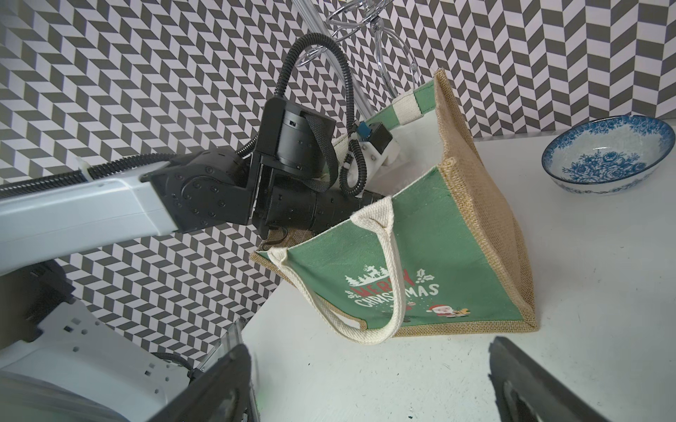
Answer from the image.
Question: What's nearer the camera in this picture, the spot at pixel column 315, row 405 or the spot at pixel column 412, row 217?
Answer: spot at pixel column 412, row 217

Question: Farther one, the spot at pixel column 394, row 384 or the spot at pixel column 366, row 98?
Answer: spot at pixel column 366, row 98

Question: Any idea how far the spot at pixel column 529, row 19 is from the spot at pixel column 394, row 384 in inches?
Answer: 21.8

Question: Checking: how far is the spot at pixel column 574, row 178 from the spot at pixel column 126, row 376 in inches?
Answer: 27.6

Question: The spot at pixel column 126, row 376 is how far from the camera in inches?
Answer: 12.7

